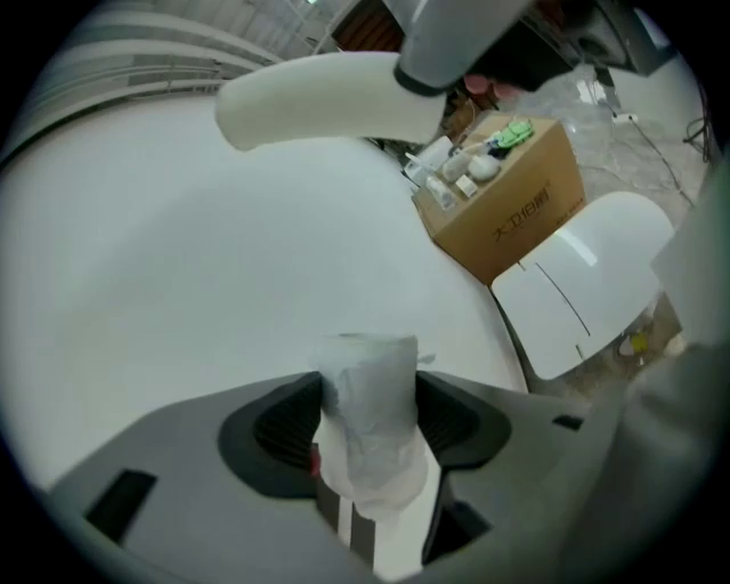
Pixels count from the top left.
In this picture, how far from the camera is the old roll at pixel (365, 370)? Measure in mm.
73 millimeters
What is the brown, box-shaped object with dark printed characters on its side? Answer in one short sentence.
It is a cardboard box.
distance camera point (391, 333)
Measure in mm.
294 millimeters
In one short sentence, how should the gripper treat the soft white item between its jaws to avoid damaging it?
Hold it with a light, steady grip so it isn't crushed or torn.
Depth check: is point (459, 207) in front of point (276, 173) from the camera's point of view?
no
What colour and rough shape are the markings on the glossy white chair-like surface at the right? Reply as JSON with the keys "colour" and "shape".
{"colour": "black", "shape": "thin lines"}
